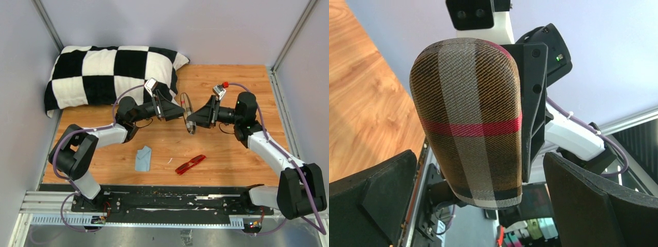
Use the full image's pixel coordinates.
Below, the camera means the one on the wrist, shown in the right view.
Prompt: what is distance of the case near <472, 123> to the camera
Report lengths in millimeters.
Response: 121 mm

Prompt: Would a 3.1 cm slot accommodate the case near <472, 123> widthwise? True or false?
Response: false

